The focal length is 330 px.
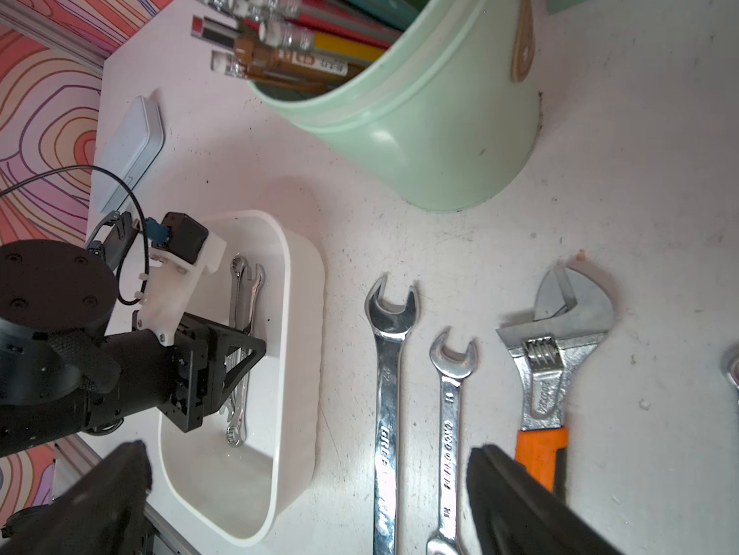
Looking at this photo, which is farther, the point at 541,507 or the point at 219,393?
the point at 219,393

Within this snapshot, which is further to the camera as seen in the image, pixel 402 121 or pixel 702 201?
pixel 702 201

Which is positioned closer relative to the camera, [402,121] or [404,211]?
[402,121]

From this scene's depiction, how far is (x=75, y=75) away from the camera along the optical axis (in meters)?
0.588

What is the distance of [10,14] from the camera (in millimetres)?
500

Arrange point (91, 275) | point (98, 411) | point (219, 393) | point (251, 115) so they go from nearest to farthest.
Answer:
point (91, 275)
point (98, 411)
point (219, 393)
point (251, 115)

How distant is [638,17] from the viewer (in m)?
0.216

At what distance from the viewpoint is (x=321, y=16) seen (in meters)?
0.117

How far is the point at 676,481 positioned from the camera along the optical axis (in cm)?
19.3

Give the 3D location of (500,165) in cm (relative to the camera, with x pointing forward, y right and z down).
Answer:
(20.8, 7.4, -6.1)

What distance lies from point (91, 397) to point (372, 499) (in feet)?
0.701

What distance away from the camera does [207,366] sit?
0.245 meters

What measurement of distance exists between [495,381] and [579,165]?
133 millimetres

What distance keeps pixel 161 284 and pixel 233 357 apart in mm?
96

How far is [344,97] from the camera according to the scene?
0.115 metres

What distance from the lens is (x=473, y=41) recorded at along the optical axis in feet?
0.399

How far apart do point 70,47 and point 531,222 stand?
0.874 metres

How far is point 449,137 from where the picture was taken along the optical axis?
157mm

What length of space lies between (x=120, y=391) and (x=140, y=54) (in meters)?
0.607

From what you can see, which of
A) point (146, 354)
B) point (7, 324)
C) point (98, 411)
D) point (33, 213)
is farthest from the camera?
point (33, 213)

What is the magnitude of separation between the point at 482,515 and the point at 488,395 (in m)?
0.146

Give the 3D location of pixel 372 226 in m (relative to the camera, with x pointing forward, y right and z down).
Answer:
(0.282, 0.000, -0.040)

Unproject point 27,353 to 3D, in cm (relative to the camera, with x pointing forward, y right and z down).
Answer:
(13.4, -16.4, 3.4)
